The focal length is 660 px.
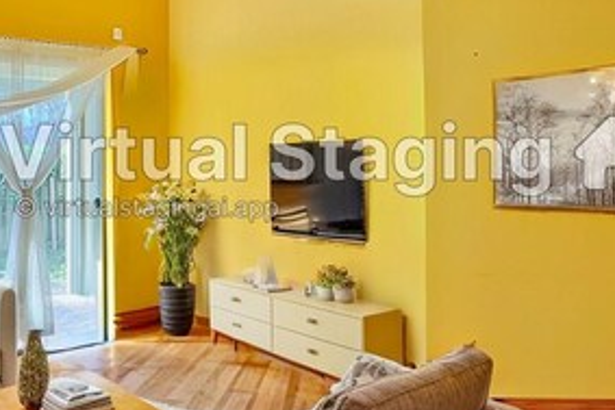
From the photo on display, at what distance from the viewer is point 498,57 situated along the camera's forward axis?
11.7 ft

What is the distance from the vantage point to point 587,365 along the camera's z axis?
358 centimetres

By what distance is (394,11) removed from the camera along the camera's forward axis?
13.1 ft

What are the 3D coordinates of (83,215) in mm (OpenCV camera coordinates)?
(-1815, 73, 5506)

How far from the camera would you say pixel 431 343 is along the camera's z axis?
12.6ft

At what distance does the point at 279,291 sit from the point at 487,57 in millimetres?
2173

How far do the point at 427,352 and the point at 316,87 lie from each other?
6.52 ft

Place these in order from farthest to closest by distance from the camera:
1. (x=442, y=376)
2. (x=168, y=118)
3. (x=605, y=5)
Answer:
(x=168, y=118) → (x=605, y=5) → (x=442, y=376)

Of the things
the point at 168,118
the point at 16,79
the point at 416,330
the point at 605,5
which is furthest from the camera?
the point at 168,118

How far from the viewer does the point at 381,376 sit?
2151mm

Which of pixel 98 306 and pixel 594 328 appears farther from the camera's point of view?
pixel 98 306

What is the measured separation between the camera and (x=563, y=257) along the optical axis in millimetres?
3568

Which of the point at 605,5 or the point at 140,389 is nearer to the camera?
the point at 605,5

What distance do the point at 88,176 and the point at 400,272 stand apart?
2.82 metres

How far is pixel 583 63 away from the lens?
11.3 feet

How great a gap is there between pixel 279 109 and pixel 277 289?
1345mm

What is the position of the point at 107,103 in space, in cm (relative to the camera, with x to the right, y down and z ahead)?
(-167, -87, 559)

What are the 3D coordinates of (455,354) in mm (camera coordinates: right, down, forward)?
(466, 463, 2057)

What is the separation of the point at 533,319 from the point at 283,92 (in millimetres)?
2440

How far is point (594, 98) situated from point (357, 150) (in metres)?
1.52

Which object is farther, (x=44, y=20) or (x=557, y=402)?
(x=44, y=20)

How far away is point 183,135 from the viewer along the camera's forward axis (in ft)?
19.3

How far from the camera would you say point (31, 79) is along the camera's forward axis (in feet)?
16.6
